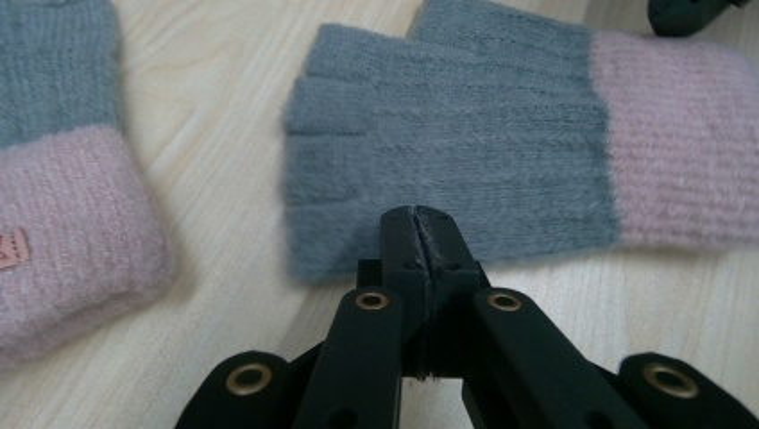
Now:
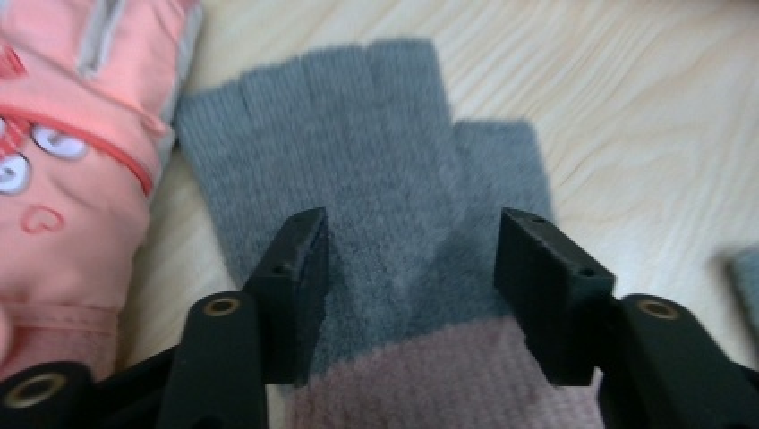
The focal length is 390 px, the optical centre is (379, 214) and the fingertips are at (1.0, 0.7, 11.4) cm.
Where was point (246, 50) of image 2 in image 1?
out of view
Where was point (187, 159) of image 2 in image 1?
out of view
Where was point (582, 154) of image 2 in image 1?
[174, 15]
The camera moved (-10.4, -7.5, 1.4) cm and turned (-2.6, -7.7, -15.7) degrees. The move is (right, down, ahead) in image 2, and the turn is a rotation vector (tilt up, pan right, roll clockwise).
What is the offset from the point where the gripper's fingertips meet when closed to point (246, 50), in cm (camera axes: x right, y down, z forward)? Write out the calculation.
Same point in image 1: out of view, so can't triangulate
Depth by eye ≈ 14.5 cm
Right of the camera = (x − centre x) × depth ÷ focal length = (246 − 379) × 14.5 ÷ 390 = -4.9 cm
Down from the camera = (y − centre y) × depth ÷ focal length = (50 − 214) × 14.5 ÷ 390 = -6.1 cm
From the fingertips = (right, down, depth) − fingertips = (-4.9, -6.1, 14.5) − (1.0, 0.7, 11.4) = (-5.9, -6.8, 3.1) cm
Between the fingers? no
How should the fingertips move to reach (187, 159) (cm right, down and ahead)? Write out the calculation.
Same point in image 1: out of view, so can't triangulate
Depth by eye ≈ 13.0 cm
Right of the camera = (x − centre x) × depth ÷ focal length = (187 − 379) × 13.0 ÷ 390 = -6.4 cm
Down from the camera = (y − centre y) × depth ÷ focal length = (159 − 214) × 13.0 ÷ 390 = -1.8 cm
From the fingertips = (right, down, depth) − fingertips = (-6.4, -1.8, 13.0) − (1.0, 0.7, 11.4) = (-7.4, -2.5, 1.6) cm
Between the fingers? no
